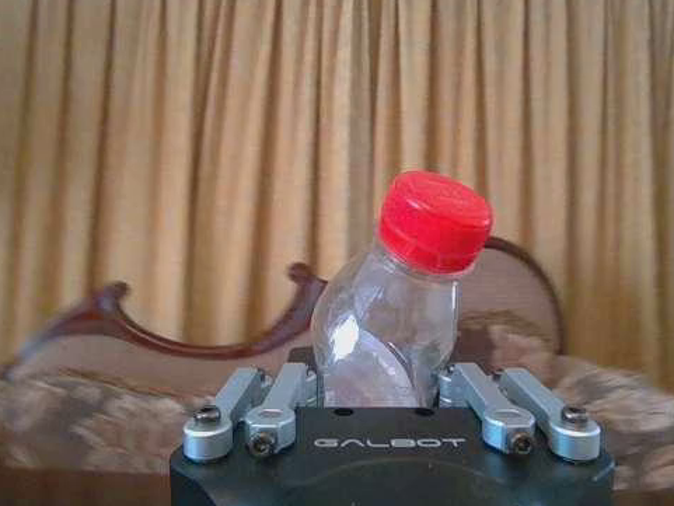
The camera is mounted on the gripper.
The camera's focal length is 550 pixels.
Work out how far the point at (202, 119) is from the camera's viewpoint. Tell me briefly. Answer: Measured from the camera, the point at (202, 119) is 222 cm away.
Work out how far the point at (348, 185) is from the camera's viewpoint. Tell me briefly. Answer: Measured from the camera, the point at (348, 185) is 218 cm away.
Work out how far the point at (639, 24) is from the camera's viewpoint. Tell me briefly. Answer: Measured from the camera, the point at (639, 24) is 224 cm away.
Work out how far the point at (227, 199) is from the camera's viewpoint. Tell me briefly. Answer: Measured from the camera, the point at (227, 199) is 224 cm away.
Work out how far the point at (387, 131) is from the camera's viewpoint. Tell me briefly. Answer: Measured from the camera, the point at (387, 131) is 224 cm away.
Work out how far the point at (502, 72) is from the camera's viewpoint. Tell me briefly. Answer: Measured from the camera, the point at (502, 72) is 225 cm away.
